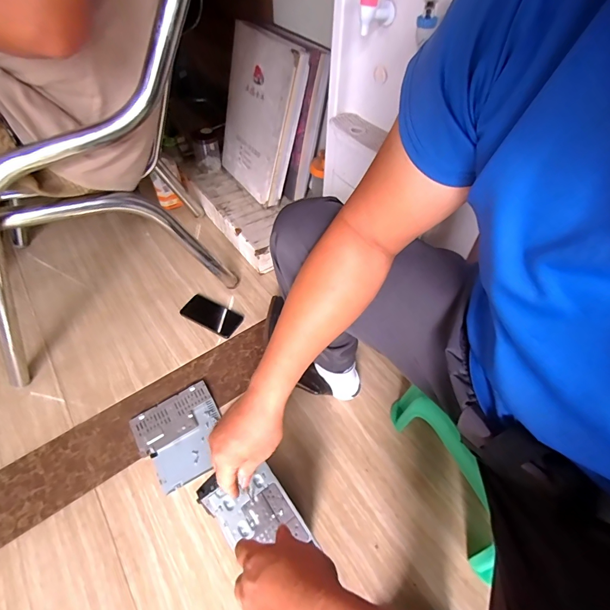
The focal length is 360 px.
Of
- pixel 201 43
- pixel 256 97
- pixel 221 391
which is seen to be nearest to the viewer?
pixel 221 391

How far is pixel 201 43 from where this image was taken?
4.477ft

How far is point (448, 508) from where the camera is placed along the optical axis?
705 millimetres

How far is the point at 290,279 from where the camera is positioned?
1.660 feet

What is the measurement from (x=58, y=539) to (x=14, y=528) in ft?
0.297

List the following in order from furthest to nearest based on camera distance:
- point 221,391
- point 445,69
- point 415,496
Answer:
point 221,391 > point 415,496 > point 445,69

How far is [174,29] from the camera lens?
21.14 inches

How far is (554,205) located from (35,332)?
1.158 meters

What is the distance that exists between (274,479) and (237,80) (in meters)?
1.127

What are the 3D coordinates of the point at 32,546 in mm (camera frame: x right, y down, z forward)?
(-501, 444, 668)

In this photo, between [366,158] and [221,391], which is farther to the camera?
[221,391]

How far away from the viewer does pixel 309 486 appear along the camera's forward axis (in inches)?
28.60

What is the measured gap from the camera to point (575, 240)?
21.1 centimetres

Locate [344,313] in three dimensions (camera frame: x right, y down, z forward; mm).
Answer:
(46, 11, 426)

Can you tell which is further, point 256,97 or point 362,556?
point 256,97

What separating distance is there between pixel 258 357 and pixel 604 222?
80.1 centimetres

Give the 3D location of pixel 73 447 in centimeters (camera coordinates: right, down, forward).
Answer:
(-49.8, 30.6, 78.0)

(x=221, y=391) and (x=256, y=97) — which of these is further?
(x=256, y=97)

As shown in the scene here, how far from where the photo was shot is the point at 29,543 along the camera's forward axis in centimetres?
67.0

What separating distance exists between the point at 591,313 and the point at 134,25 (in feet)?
2.373

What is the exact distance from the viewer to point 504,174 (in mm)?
232

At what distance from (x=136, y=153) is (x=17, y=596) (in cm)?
80.9

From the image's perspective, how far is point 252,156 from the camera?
1149 millimetres
